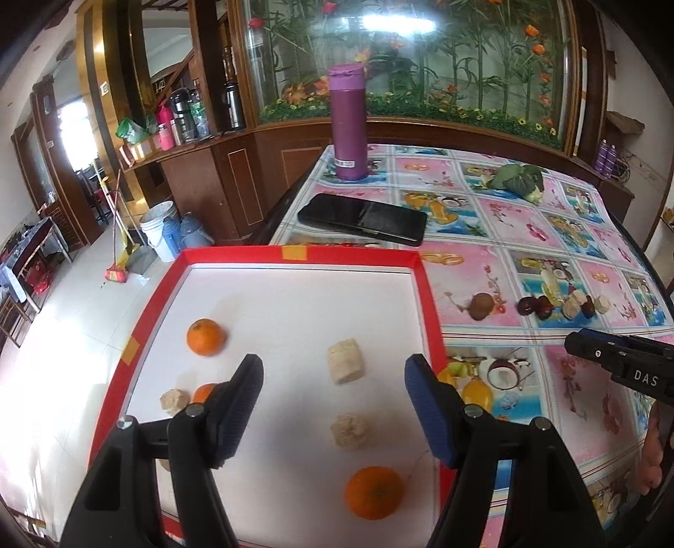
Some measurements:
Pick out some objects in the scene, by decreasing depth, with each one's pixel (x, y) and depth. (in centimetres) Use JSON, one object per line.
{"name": "white bucket", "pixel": [151, 223], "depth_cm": 135.2}
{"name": "blue plastic jug", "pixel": [171, 228], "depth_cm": 132.4}
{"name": "black smartphone", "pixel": [375, 220], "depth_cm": 32.0}
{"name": "purple thermos bottle", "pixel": [347, 82], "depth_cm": 31.1}
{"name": "brown round nut", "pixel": [526, 306], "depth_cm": 20.6}
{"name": "brown round nut", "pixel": [482, 304], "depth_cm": 20.5}
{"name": "brown round nut", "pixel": [544, 308], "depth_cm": 19.8}
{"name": "orange fruit", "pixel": [205, 337], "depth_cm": 18.1}
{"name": "beige cylindrical food piece", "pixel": [345, 359], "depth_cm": 17.1}
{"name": "beige cylindrical food piece", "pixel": [174, 400], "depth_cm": 15.2}
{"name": "beige cylindrical food piece", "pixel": [349, 431], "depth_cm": 14.3}
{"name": "orange fruit", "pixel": [372, 493], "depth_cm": 10.6}

